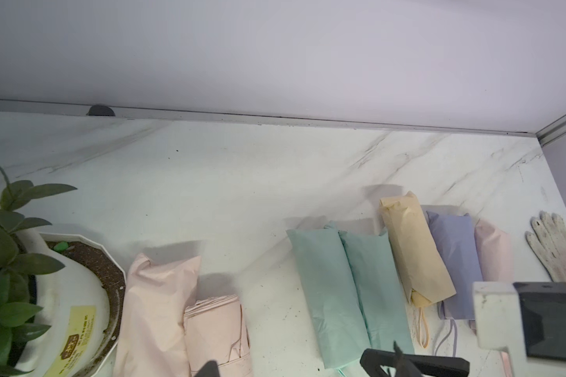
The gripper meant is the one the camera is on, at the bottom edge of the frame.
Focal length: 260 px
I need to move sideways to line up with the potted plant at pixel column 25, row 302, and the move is one hundred fifty-nine millimetres left.
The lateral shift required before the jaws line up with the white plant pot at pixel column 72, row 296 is two hundred one millimetres left.
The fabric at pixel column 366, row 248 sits two hundred eighty-eight millimetres from the gripper's fingertips.
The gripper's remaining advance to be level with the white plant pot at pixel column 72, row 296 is one hundred ten millimetres.
